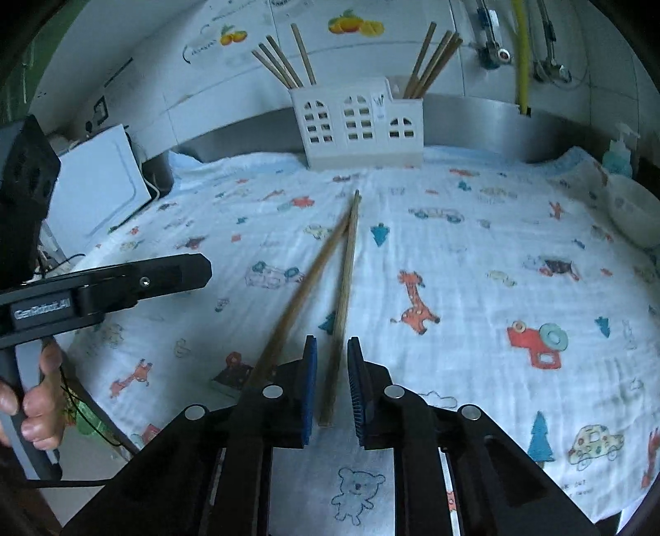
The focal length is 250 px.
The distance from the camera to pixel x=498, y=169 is 31.0 cm.
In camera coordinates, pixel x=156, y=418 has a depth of 11.5 cm.
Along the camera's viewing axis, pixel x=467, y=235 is 19.6 cm out.
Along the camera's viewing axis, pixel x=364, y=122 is 31.2 cm out.
